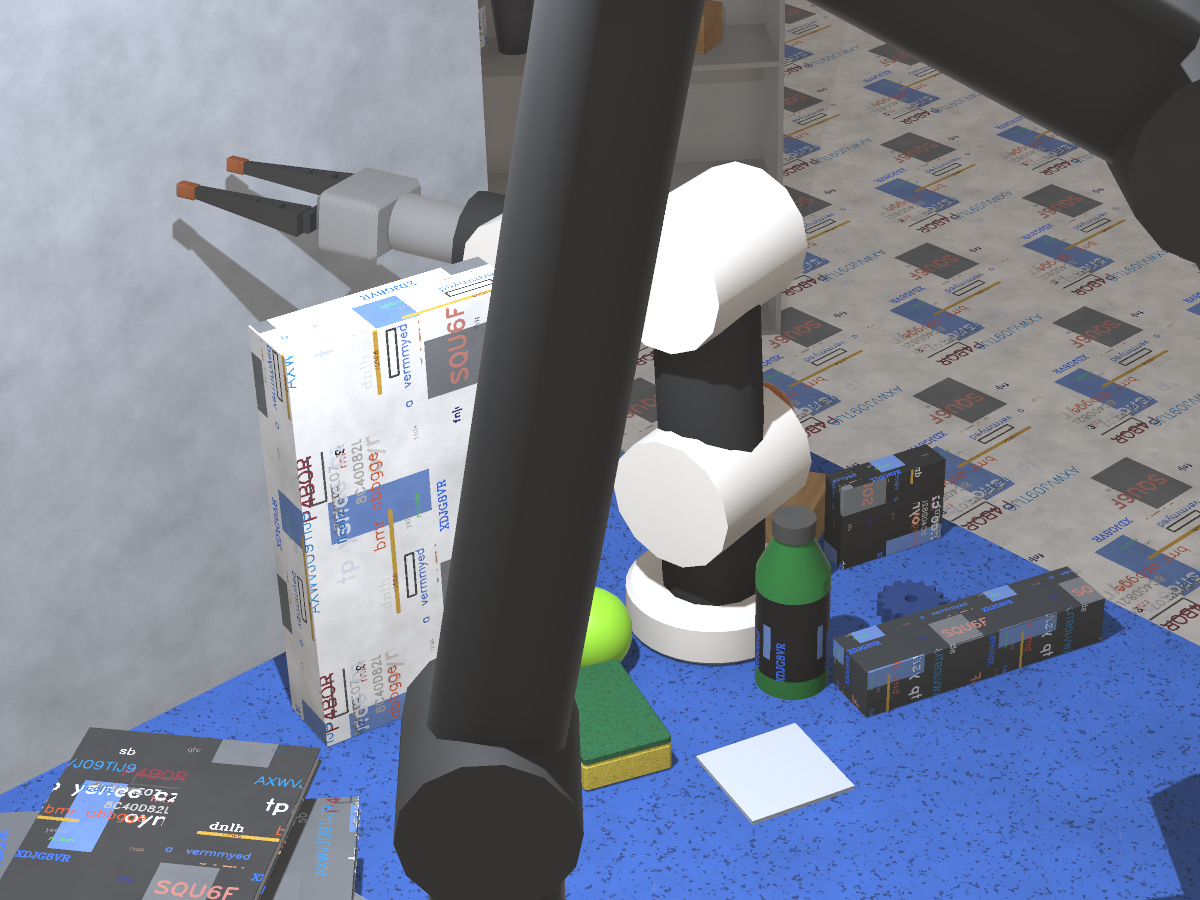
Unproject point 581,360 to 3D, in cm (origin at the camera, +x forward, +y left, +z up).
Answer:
(112.4, 0.9, 4.2)

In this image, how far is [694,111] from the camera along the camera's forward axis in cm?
366.5

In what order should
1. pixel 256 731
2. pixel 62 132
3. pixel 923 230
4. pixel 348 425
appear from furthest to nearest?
pixel 923 230 > pixel 62 132 > pixel 256 731 > pixel 348 425

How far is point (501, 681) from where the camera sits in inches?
47.89

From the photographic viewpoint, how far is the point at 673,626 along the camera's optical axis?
5.543ft

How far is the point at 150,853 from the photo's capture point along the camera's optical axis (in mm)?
1400

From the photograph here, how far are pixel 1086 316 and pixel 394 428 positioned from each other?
2.36m

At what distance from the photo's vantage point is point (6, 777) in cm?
204.8

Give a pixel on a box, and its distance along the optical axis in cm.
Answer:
(367, 483), 155.2 cm

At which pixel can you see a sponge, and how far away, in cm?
(617,727), 159.5 cm

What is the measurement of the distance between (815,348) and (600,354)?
8.380 ft

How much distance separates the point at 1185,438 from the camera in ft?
11.13

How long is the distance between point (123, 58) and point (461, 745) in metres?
0.83

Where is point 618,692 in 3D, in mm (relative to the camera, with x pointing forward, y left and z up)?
(1629, -13, -166)

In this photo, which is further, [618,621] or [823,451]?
[823,451]

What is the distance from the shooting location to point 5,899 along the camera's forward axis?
136.9 cm

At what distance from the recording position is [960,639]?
1.65 metres

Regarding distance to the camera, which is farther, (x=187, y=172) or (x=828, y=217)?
(x=828, y=217)

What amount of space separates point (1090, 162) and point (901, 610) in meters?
2.65
